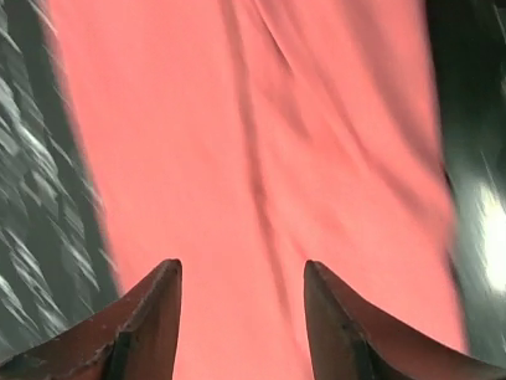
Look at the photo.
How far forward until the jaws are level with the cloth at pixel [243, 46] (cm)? about 16.6 cm
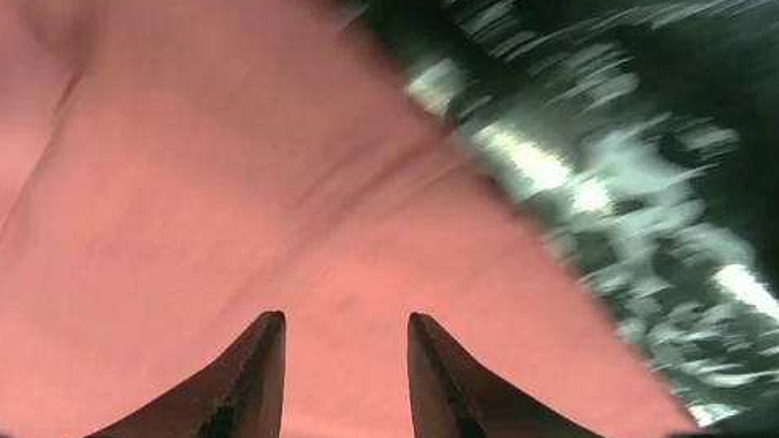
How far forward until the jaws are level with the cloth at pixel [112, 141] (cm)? about 6.3 cm
